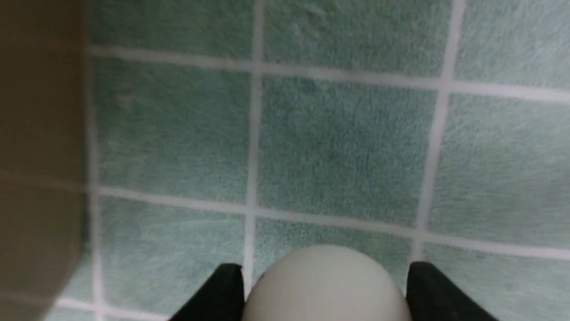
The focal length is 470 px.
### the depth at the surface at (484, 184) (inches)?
Close to 4.8 inches.

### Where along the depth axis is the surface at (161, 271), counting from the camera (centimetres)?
About 14.7 centimetres from the camera.

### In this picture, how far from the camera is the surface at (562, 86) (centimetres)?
Roughly 11.3 centimetres.

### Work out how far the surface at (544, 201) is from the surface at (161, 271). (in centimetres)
Looks like 11.2 centimetres.

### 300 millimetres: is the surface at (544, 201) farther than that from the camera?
No.

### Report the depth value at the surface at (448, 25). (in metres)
Its depth is about 0.115 metres.

